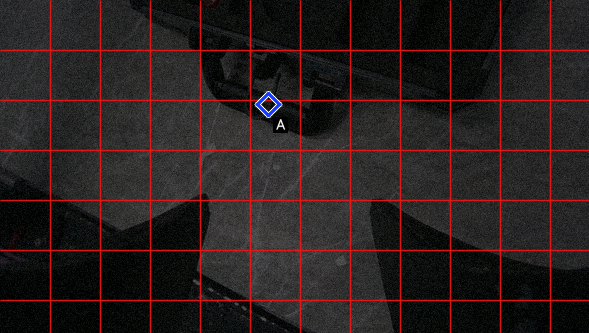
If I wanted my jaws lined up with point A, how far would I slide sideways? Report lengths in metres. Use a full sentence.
To line the gripper up with point A, it needs to move 0.024 metres to the left.

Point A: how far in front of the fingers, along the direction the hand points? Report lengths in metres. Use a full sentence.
Counting only the direction the gripper points, point A is ahead of the jaw tips by 0.139 metres.

